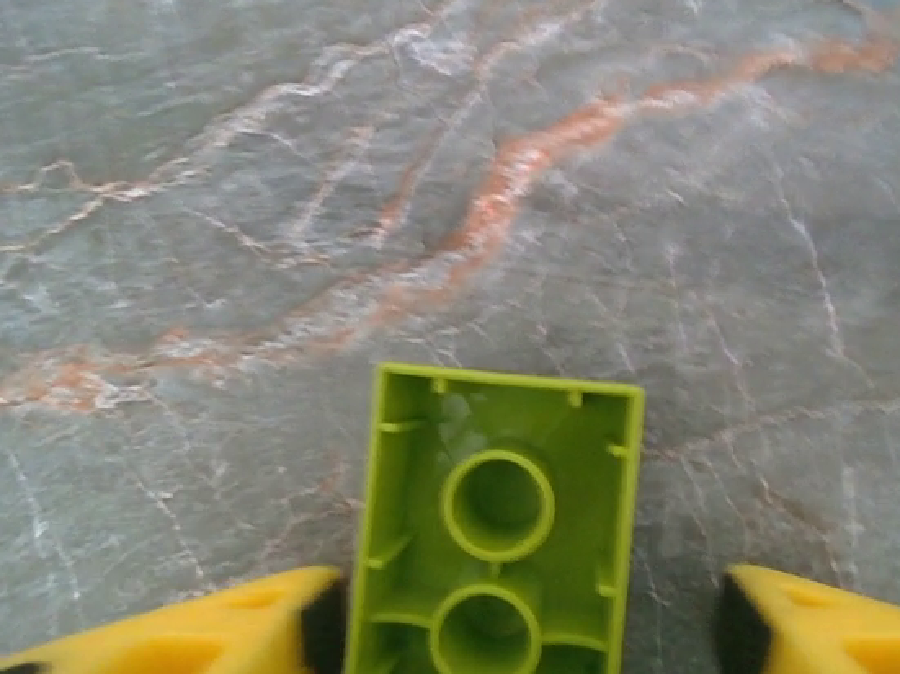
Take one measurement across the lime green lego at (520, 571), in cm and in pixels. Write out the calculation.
Physical span: about 3.1 cm
Edges: (359, 556), (626, 581)
Span in pixels = sqrt((626 - 359)^2 + (581 - 556)^2) = 268 px
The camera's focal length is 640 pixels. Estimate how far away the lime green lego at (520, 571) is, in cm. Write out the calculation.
Distance = focal length * physical span / span in pixels = 640 * 3.1 / 268 = 7.4 cm
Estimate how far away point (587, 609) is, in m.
0.082
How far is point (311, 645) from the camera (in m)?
0.081
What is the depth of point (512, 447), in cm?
8.0
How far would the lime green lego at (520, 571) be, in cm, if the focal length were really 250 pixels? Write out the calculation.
Distance = focal length * physical span / span in pixels = 250 * 3.1 / 268 = 2.9 cm
